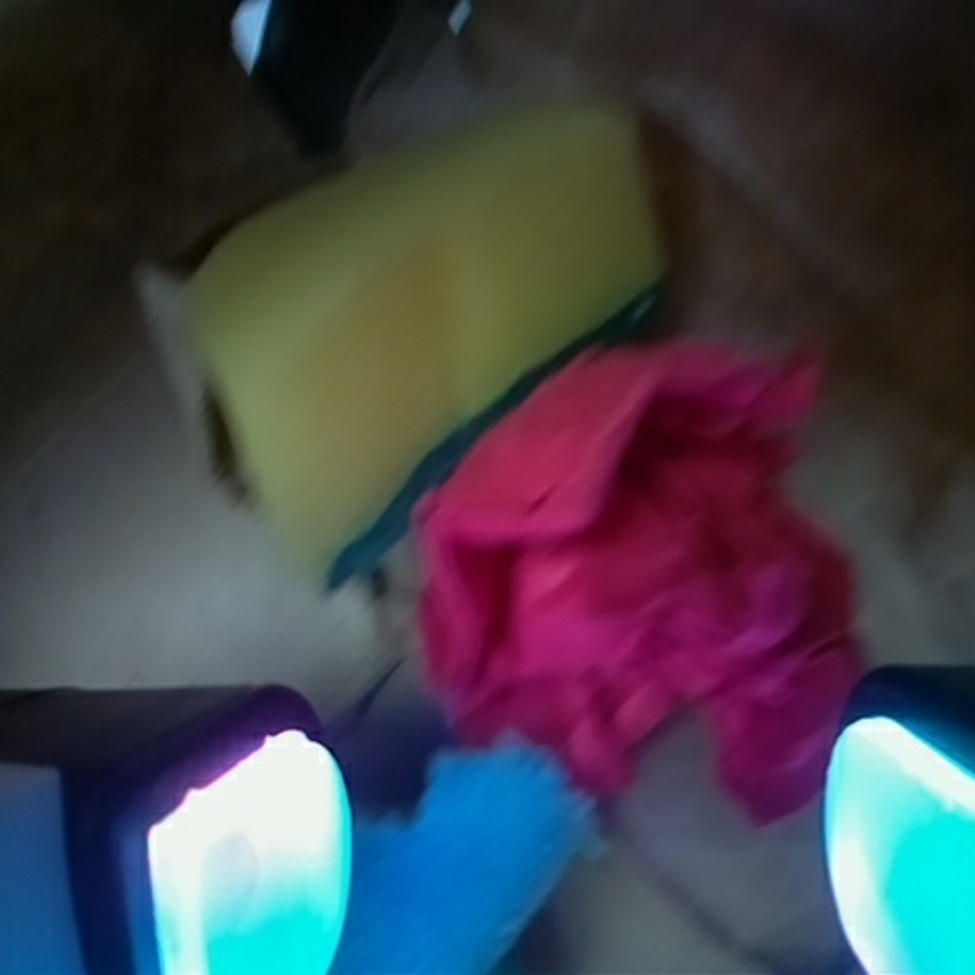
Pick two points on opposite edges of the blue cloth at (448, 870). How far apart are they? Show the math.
Actual size ≈ 1.9 cm
Opposite edges: (386, 818), (520, 931)
Size in pixels = √((520 − 386)² + (931 − 818)²) = 175 px
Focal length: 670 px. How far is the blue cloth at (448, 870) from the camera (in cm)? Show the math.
Depth = focal length × actual size ÷ size in pixels = 670 × 1.9 ÷ 175 = 7.3 cm
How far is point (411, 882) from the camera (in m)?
0.070
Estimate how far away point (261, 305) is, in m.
0.067
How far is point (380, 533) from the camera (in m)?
0.070
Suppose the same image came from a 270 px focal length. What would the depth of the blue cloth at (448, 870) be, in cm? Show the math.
Depth = focal length × actual size ÷ size in pixels = 270 × 1.9 ÷ 175 = 2.9 cm
